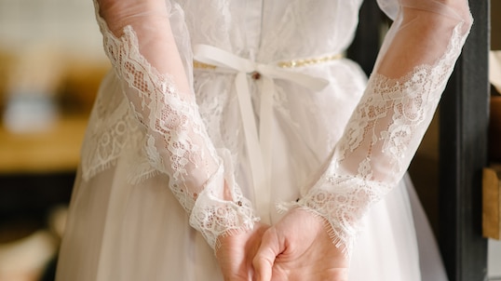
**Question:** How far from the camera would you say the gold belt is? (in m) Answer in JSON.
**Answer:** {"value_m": 1.36}

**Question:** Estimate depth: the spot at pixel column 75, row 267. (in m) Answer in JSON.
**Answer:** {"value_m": 1.45}

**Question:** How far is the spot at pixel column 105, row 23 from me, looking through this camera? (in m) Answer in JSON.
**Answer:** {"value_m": 1.26}

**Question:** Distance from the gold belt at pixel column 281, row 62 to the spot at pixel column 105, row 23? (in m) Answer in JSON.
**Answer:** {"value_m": 0.24}

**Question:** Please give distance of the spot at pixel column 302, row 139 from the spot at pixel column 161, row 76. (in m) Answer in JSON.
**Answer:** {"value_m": 0.22}

